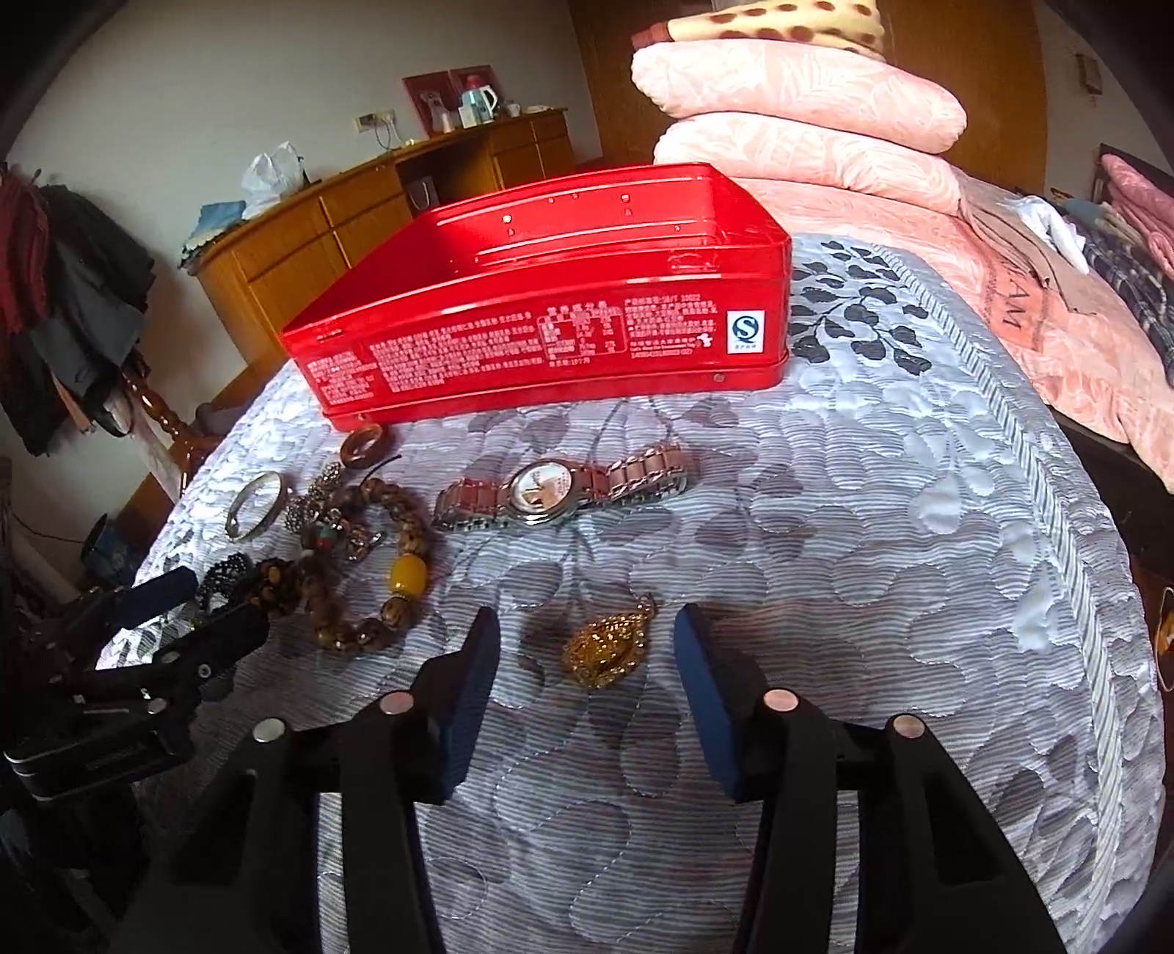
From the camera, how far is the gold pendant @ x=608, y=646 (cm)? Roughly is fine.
12 cm
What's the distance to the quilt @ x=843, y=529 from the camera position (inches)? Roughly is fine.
5 in
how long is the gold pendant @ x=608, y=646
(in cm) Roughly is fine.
3 cm
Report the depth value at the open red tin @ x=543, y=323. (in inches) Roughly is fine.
7 in
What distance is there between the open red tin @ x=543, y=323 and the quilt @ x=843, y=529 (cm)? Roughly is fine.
14 cm
